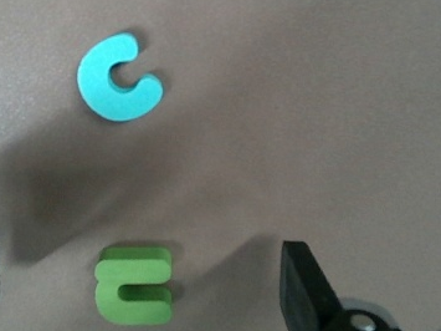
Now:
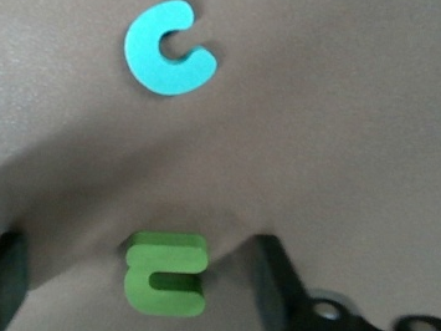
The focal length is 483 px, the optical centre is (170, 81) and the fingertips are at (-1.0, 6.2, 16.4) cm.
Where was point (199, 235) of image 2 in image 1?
[164, 247]
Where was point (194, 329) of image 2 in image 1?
out of view
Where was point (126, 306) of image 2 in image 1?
[99, 316]
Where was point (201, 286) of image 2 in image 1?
[170, 296]
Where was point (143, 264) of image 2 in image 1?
[110, 278]
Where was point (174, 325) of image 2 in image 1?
out of view
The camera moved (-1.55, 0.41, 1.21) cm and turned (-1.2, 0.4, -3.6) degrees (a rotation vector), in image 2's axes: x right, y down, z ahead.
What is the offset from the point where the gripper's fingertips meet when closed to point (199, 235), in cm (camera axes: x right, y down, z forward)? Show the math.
Same point in image 1: (164, 247)
Lens distortion: small
Without the rotation = (164, 247) rotated by (1.2, -0.4, 3.6) degrees = (151, 235)
Shift in x = 151 − 199 = -48 px
Pixels from centre = 151 − 170 = -19 px
Depth = (focal length × move right − pixels from centre × move ahead) ÷ shift = (483 × (-1.55) − (-19) × 1.21) ÷ (-48) = (-748.65 − (-22.99)) ÷ (-48) = -725.66 ÷ (-48) = 15.1 cm
Right of the camera = (x − centre x) × depth ÷ focal length = (199 − 170) × 15.1 ÷ 483 = 0.9 cm
Down from the camera = (y − centre y) × depth ÷ focal length = (235 − 81) × 15.1 ÷ 483 = 4.8 cm
From the fingertips = (right, down, depth) − fingertips = (0.9, 4.8, 15.1) − (-1.0, 6.2, 16.4) = (1.9, -1.4, -1.3) cm
Is that point where the fingertips would close? maybe
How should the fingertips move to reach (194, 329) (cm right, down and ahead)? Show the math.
Same point in image 1: out of view, so can't triangulate
Depth by eye ≈ 15.4 cm
Right of the camera = (x − centre x) × depth ÷ focal length = (194 − 170) × 15.4 ÷ 483 = 0.8 cm
Down from the camera = (y − centre y) × depth ÷ focal length = (329 − 81) × 15.4 ÷ 483 = 7.9 cm
From the fingertips = (right, down, depth) − fingertips = (0.8, 7.9, 15.4) − (-1.0, 6.2, 16.4) = (1.8, 1.7, -1.0) cm
Is that point where the fingertips would close? maybe
